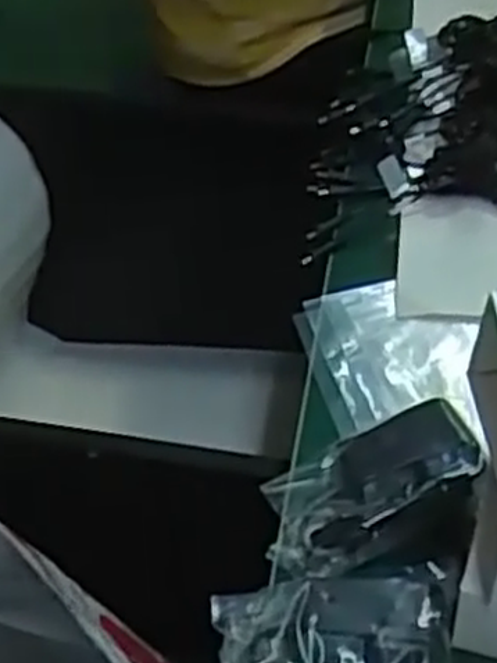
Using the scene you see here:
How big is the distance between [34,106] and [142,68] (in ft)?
0.531

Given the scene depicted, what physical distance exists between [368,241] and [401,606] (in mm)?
300

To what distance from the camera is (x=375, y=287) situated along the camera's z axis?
0.689m

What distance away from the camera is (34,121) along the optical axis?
43.50 inches

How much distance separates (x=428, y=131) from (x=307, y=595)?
40.1 centimetres

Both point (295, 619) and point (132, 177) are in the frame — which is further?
point (132, 177)

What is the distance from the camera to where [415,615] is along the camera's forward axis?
19.74 inches

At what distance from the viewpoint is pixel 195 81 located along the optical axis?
1161mm

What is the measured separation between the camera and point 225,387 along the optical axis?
1196mm

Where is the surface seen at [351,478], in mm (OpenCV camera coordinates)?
(56, 79, 557)

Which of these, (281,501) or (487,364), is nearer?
(487,364)

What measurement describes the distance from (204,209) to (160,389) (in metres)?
0.210

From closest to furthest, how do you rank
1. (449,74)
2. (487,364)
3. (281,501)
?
(487,364)
(281,501)
(449,74)

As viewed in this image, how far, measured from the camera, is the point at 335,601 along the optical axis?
0.506 meters

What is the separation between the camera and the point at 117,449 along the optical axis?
2.468 feet

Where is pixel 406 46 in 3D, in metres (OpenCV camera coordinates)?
(0.121, -0.216, 0.816)

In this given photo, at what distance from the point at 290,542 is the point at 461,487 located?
0.097 meters

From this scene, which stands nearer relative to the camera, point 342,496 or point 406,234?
point 342,496

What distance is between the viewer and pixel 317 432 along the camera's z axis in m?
0.622

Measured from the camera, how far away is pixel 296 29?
110.3 cm

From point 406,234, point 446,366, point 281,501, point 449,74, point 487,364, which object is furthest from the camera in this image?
point 449,74

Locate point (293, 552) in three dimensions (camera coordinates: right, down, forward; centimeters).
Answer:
(2.4, 11.9, 55.7)

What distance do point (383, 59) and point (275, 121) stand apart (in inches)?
7.39
